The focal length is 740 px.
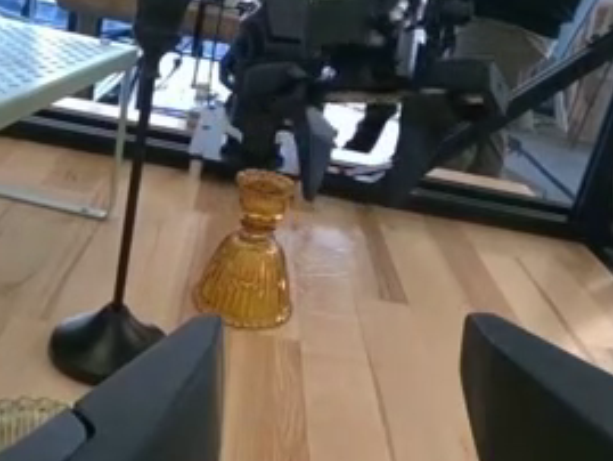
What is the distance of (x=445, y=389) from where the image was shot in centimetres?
49.3

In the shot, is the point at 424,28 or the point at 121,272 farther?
the point at 424,28

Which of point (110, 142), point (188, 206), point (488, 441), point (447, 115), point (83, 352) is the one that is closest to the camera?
point (488, 441)

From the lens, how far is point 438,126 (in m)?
0.50

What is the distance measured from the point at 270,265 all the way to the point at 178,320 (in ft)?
0.24

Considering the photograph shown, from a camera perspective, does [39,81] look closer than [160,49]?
No

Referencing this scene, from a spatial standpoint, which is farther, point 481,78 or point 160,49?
point 481,78

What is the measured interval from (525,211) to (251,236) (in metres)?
0.44

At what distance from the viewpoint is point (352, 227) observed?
74.0 cm

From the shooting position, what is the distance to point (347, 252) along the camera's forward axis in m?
0.67

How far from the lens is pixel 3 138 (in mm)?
778

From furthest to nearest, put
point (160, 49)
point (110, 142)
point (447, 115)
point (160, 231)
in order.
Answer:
point (110, 142) → point (160, 231) → point (447, 115) → point (160, 49)

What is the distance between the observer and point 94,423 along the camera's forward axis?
7.1cm

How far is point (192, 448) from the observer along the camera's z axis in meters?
0.08

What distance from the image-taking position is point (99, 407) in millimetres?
74

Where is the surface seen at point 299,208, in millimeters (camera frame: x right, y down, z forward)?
(-8, -22, 761)

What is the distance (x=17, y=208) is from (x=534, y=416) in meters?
0.60

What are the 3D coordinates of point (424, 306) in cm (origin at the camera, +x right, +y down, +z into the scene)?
(9.5, 6.2, 60.4)

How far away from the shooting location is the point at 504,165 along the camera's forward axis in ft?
3.00

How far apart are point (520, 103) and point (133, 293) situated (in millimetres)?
463

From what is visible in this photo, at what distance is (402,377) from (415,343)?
0.05 meters

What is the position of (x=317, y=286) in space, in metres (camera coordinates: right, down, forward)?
(0.008, 0.045, 0.597)

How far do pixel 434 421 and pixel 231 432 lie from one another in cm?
13.0
